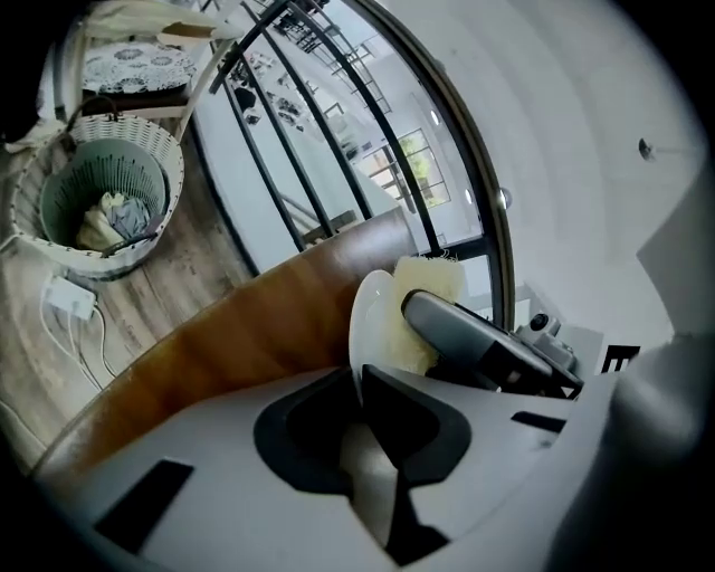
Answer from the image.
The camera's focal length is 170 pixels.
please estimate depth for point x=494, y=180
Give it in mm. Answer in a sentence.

The depth of point x=494, y=180 is 344 millimetres.

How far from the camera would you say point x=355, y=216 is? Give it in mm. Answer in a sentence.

Point x=355, y=216 sits 1988 millimetres from the camera.

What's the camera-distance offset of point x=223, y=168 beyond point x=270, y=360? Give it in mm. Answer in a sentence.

Measured from the camera, point x=223, y=168 sits behind point x=270, y=360 by 488 millimetres.

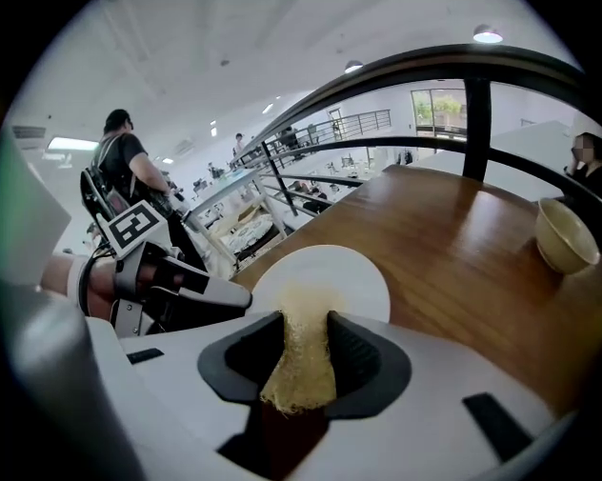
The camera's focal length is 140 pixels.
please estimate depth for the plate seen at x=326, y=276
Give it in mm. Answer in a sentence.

The depth of the plate seen at x=326, y=276 is 160 millimetres.

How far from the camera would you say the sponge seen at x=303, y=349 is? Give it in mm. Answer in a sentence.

The sponge seen at x=303, y=349 sits 98 millimetres from the camera.

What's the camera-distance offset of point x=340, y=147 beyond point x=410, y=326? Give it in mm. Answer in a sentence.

Measured from the camera, point x=340, y=147 sits behind point x=410, y=326 by 428 millimetres.

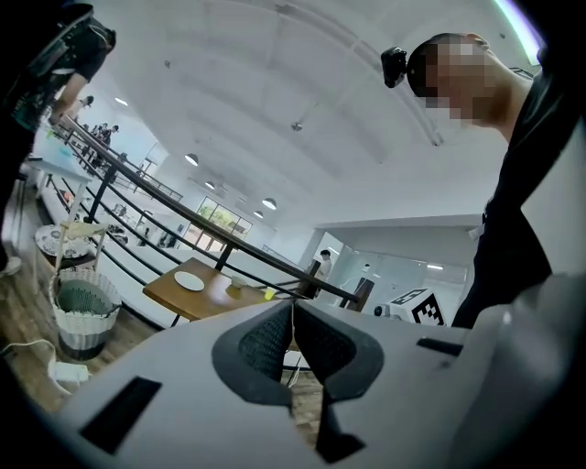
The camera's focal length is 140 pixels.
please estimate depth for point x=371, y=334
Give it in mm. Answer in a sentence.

The depth of point x=371, y=334 is 53 millimetres.

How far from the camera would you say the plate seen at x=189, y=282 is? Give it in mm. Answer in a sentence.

The plate seen at x=189, y=282 sits 563 millimetres from the camera.

